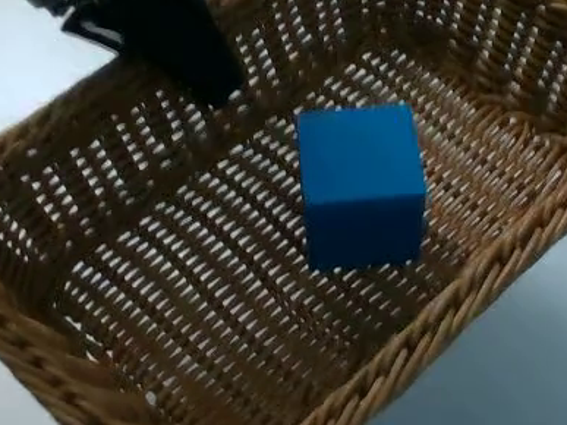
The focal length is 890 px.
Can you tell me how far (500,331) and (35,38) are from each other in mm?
370

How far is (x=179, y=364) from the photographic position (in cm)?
38.3

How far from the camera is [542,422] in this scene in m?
0.437

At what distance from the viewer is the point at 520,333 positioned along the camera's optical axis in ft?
1.531

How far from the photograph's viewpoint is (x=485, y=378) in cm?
45.0

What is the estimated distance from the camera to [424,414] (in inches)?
17.24

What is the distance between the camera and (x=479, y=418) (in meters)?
0.437

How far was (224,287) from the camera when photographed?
1.335 feet

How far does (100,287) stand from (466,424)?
0.621ft

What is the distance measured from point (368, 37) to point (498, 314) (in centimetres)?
16.3

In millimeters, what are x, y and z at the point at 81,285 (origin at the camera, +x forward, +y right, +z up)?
(408, -91, -33)

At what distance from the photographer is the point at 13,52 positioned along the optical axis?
617 mm

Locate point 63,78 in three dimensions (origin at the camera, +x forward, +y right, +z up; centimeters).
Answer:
(60.3, -14.4, 8.8)

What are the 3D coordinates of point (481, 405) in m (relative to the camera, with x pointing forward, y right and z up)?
(0.441, 0.099, -0.097)

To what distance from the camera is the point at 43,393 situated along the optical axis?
0.294m
